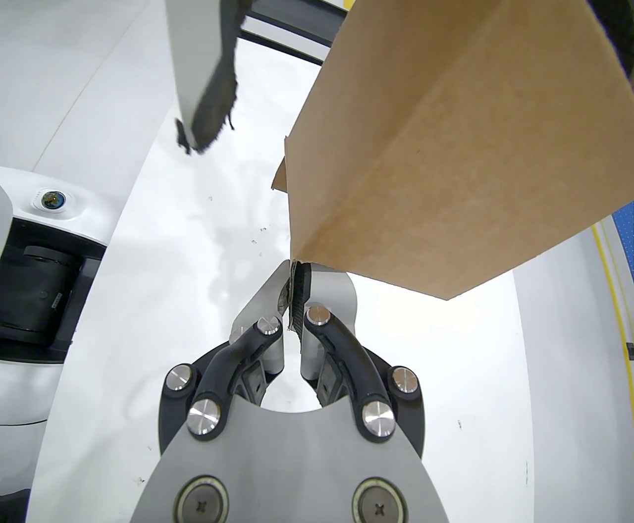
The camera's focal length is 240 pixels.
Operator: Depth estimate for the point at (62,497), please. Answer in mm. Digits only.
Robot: 182
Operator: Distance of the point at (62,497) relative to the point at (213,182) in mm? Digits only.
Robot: 344
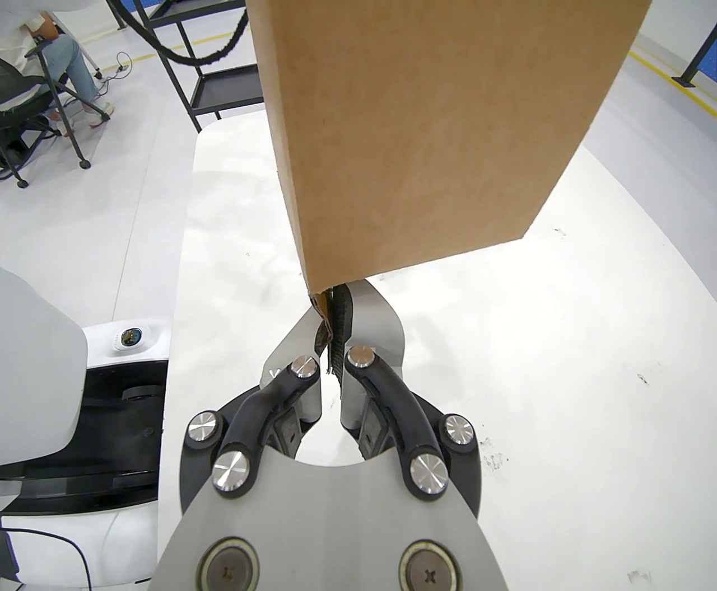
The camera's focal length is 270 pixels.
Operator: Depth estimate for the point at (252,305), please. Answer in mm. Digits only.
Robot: 306
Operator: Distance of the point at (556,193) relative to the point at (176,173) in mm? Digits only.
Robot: 1607
